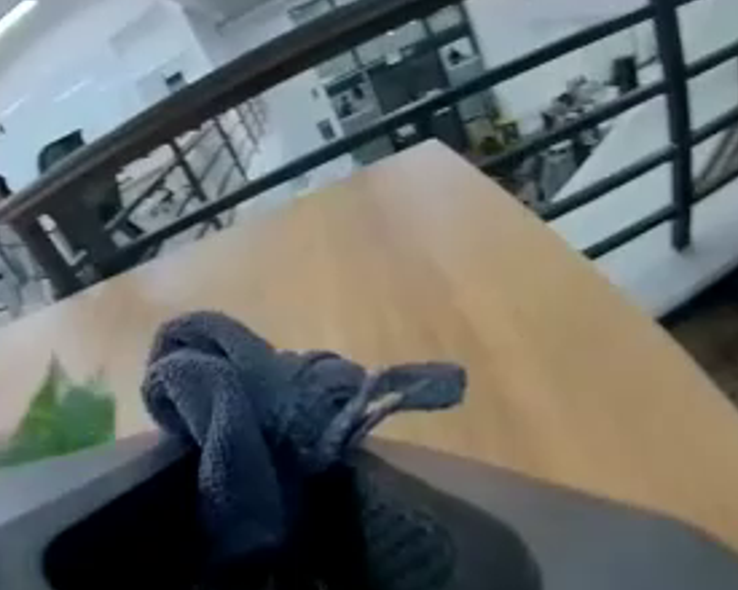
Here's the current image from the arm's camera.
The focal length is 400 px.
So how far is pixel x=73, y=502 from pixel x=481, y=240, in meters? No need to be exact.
~0.39 meters
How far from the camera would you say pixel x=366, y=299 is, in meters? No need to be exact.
~0.39 meters
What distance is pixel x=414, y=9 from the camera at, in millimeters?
~631 millimeters
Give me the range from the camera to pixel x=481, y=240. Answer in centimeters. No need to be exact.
~40 centimeters
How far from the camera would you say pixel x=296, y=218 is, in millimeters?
~621 millimeters
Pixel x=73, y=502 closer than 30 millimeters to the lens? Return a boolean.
false
